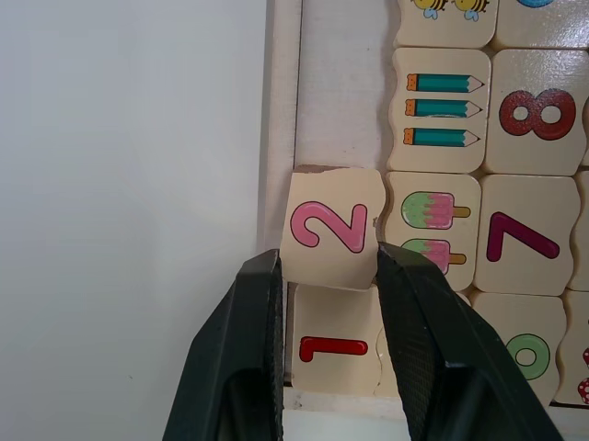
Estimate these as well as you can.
Depth of the surface at (524,314) from the viewer?
0.109 meters.
How much distance separates the camera from the surface at (561,149)?
0.104 meters.
Check: the surface at (285,284) nearer than 0.07 meters to camera? (yes/no)
No.
